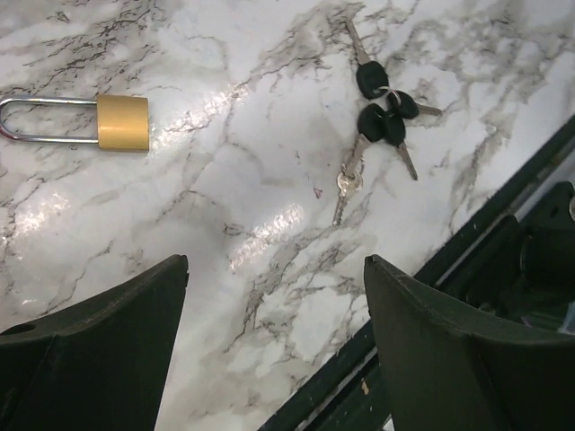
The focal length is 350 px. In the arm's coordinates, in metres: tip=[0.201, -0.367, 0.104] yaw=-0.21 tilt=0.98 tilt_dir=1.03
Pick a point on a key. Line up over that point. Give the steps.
Key: at (372, 76)
Where the gripper would land: (221, 252)
Gap right in the picture ≈ 0.115 m
Gap up in the picture ≈ 0.132 m
Picture right, in the arm's axes = (cos(yaw), sin(yaw)) = (cos(-0.21), sin(-0.21)) = (0.978, -0.208)
Picture up, in the arm's axes = (-sin(yaw), cos(yaw)) = (0.208, 0.978)
Move = gap right · picture right + gap up · picture up = 0.115 · (0.978, -0.208) + 0.132 · (0.208, 0.978) = (0.140, 0.105) m
New position = tip + move = (0.201, -0.367) + (0.140, 0.105) = (0.341, -0.262) m
Distance to move = √(0.140² + 0.105²) = 0.175 m
Lined up before moving (within 0.02 m)? 0.175 ≥ 0.02, so no
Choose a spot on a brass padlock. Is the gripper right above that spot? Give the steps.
Brass padlock: at (120, 114)
Where the gripper would land: (221, 252)
Gap right in the picture ≈ -0.060 m
Gap up in the picture ≈ 0.077 m
Picture right, in the arm's axes = (cos(yaw), sin(yaw)) = (cos(-0.21), sin(-0.21)) = (0.978, -0.208)
Picture up, in the arm's axes = (-sin(yaw), cos(yaw)) = (0.208, 0.978)
Move = gap right · picture right + gap up · picture up = -0.060 · (0.978, -0.208) + 0.077 · (0.208, 0.978) = (-0.043, 0.088) m
New position = tip + move = (0.201, -0.367) + (-0.043, 0.088) = (0.158, -0.279) m
Distance to move = √((-0.043)² + 0.088²) = 0.098 m
Lined up (within 0.02 m)? 0.098 ≥ 0.02, so no
